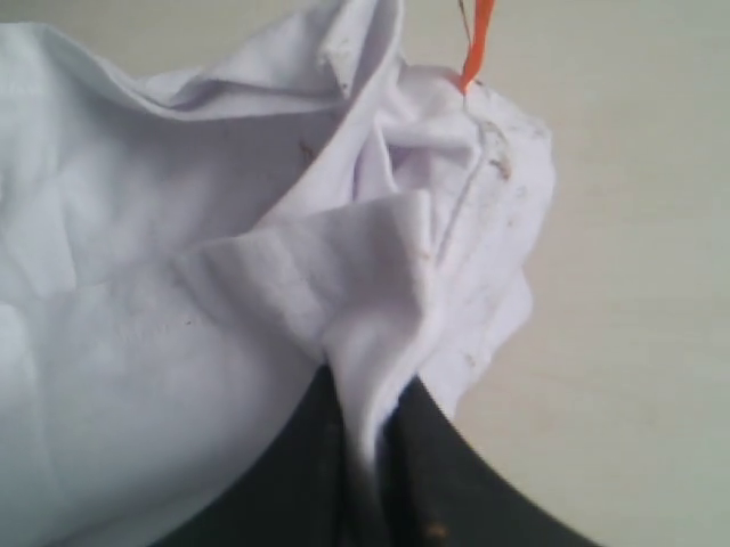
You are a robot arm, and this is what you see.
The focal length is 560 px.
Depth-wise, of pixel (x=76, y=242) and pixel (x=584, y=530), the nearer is pixel (x=584, y=530).
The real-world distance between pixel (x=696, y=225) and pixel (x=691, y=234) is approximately 0.003 m.
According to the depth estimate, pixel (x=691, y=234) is 0.155 m from the camera.
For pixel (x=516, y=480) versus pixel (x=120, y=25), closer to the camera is pixel (x=516, y=480).
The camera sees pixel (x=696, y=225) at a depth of 0.156 m.
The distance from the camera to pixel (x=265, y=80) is 0.161 m.
